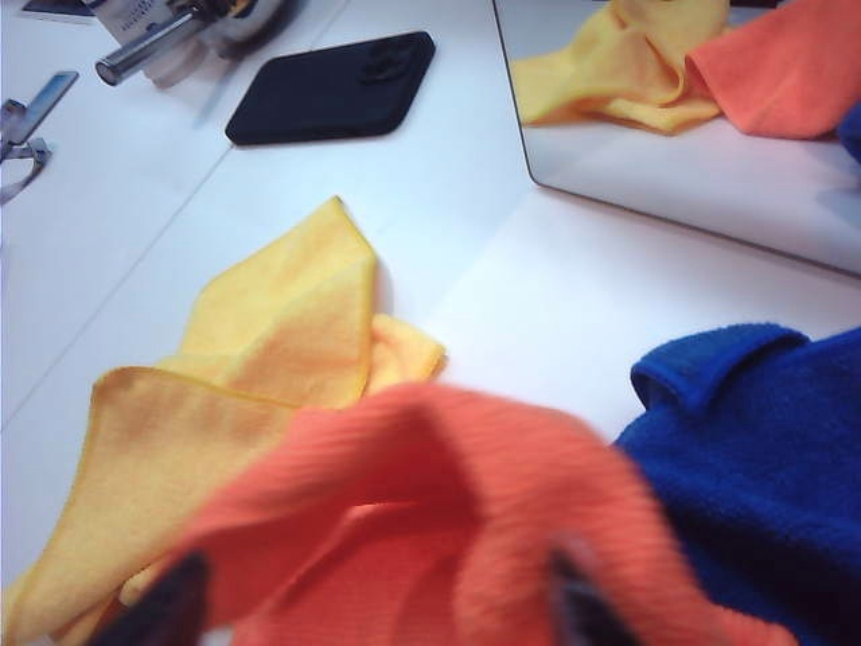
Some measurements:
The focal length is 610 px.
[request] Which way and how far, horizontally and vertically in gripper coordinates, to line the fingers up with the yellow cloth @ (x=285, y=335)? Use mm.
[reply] Move the gripper 64 millimetres to the left and 69 millimetres down.
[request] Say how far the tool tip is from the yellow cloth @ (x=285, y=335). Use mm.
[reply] Roughly 194 millimetres.
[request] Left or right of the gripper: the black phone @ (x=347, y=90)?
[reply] Left for the black phone @ (x=347, y=90).
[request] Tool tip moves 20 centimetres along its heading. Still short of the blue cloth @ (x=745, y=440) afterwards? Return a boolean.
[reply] false
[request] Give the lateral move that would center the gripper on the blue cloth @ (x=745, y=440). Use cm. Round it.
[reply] Approximately 9 centimetres to the right.
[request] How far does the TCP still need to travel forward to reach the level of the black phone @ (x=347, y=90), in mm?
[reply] Approximately 365 millimetres.
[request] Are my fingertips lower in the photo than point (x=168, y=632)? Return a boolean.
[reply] False.
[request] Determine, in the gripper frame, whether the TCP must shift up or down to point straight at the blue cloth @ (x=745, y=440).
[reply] In the gripper's frame, pointing straight at the blue cloth @ (x=745, y=440) requires the gripper to move down.
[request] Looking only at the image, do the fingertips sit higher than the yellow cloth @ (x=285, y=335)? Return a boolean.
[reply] False.
